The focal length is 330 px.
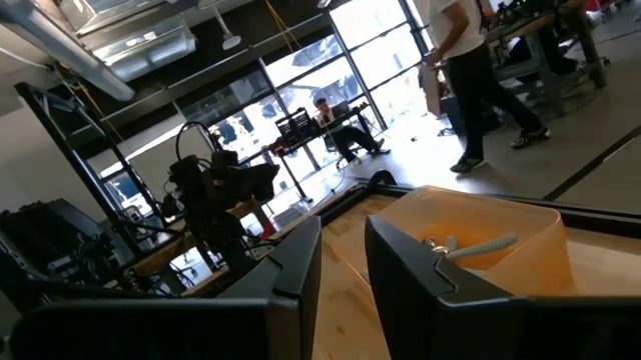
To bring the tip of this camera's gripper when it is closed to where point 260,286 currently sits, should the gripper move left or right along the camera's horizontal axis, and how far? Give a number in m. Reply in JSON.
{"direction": "left", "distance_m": 0.022}

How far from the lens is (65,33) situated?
301.0cm

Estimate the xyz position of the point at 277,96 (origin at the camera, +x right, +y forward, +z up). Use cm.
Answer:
(-61.3, 476.0, 123.4)

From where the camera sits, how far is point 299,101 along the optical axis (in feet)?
15.869

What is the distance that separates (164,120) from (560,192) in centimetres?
449.6

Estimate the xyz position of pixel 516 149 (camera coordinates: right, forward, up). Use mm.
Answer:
(1660, 2751, 269)

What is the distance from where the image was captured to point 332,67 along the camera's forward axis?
192.24 inches

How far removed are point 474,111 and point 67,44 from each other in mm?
3712

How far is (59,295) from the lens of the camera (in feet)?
2.034

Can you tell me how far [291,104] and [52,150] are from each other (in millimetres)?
2943

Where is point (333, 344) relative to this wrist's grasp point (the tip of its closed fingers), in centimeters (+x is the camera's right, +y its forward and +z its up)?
(0.5, 28.2, -17.8)

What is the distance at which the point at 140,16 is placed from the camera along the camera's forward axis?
3.552 metres

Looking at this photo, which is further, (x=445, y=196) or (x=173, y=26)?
(x=173, y=26)

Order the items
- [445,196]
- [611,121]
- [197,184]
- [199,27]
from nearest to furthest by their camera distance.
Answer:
[445,196] < [197,184] < [611,121] < [199,27]

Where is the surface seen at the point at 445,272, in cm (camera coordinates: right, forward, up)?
(2.6, 6.9, -1.9)

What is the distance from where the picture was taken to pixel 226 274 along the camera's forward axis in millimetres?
749

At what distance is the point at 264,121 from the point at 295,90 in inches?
25.58

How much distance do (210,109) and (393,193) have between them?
4.365 metres

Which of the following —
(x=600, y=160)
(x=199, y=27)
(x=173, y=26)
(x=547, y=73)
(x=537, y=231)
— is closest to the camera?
(x=537, y=231)

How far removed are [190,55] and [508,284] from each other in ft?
16.379

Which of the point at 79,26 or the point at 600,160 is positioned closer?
the point at 600,160

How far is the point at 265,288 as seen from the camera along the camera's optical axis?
0.200 feet

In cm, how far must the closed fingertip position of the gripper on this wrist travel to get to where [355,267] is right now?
44.1

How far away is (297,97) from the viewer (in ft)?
15.843

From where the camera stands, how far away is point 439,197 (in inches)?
19.27

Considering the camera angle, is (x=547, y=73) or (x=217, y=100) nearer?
(x=547, y=73)

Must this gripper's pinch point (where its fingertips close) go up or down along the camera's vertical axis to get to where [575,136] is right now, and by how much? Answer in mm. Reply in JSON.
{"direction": "up", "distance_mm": 354}
